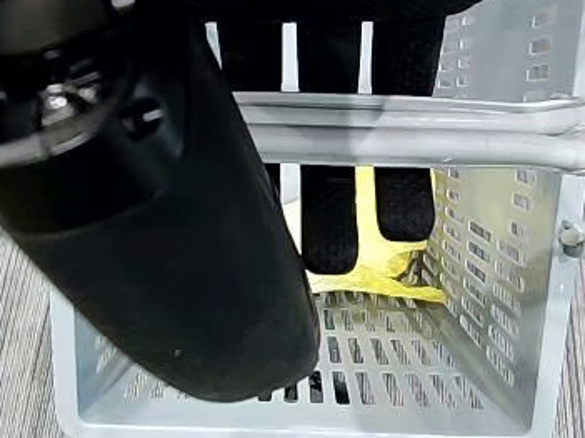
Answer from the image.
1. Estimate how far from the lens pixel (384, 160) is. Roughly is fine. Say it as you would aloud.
One hundred nine millimetres
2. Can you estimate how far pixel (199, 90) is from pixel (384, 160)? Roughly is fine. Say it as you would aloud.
Fifty-eight millimetres
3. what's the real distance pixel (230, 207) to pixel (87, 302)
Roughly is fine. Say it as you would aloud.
Twenty-three millimetres
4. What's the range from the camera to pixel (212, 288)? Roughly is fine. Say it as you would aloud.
Seventy-three millimetres
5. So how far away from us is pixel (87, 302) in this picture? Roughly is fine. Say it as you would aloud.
Seventy millimetres
